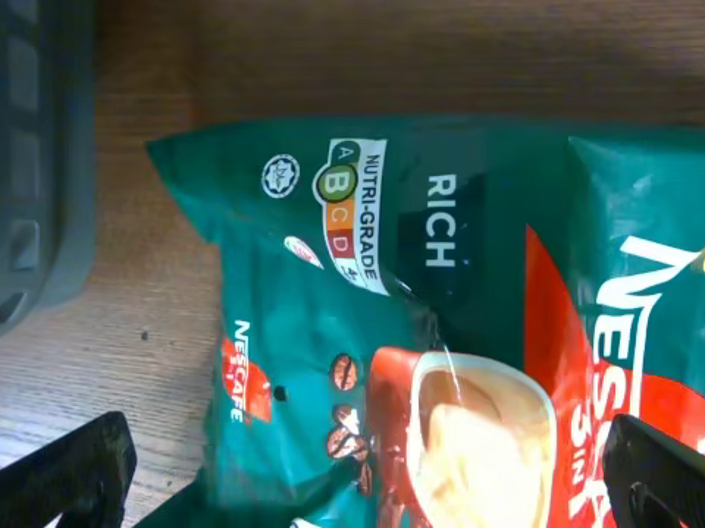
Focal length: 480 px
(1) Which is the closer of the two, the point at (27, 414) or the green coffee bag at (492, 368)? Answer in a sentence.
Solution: Comparing the point at (27, 414) and the green coffee bag at (492, 368), the smaller distance from the camera belongs to the green coffee bag at (492, 368).
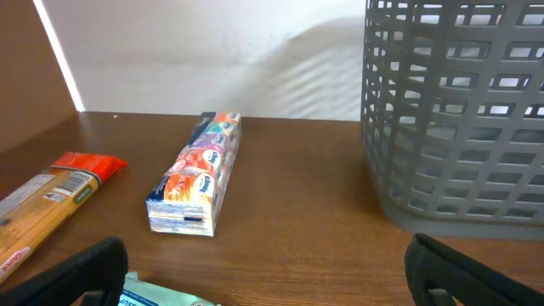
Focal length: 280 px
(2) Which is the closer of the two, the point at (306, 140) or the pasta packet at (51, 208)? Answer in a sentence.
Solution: Comparing the point at (306, 140) and the pasta packet at (51, 208), the smaller distance from the camera belongs to the pasta packet at (51, 208).
